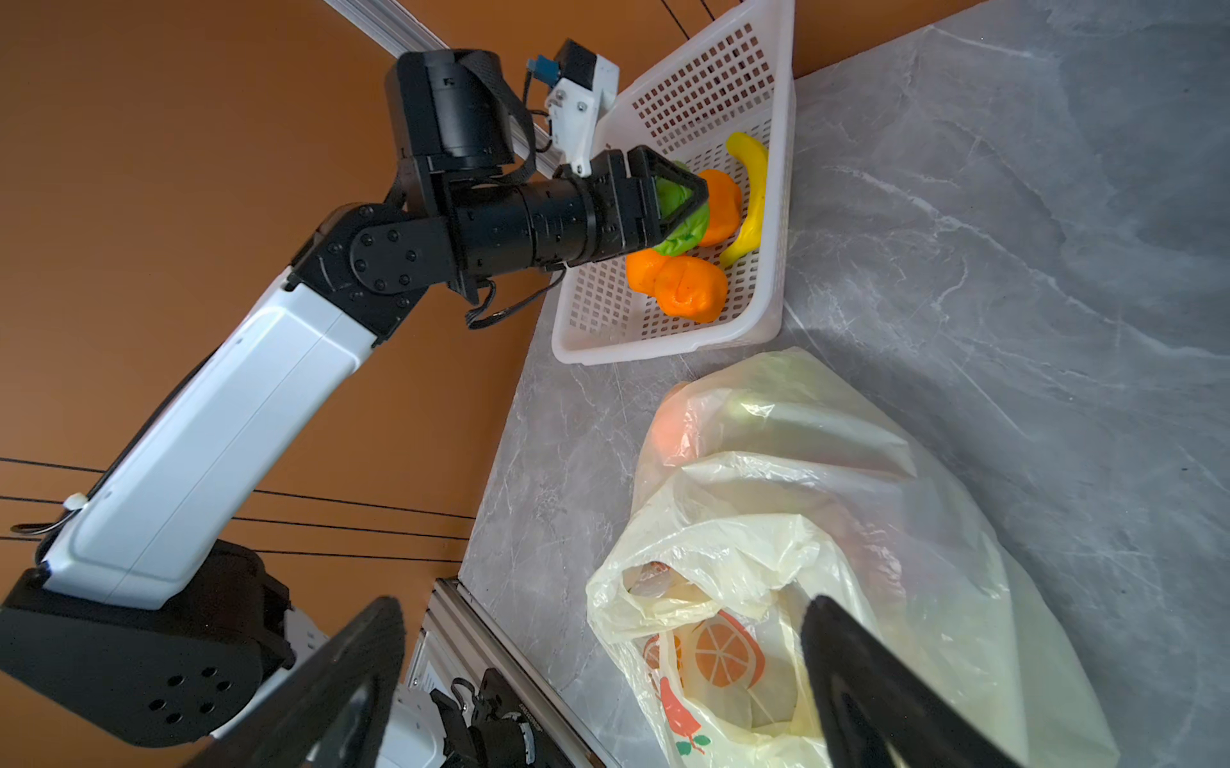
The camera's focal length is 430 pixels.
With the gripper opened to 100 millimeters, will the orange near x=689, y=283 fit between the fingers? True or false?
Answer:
true
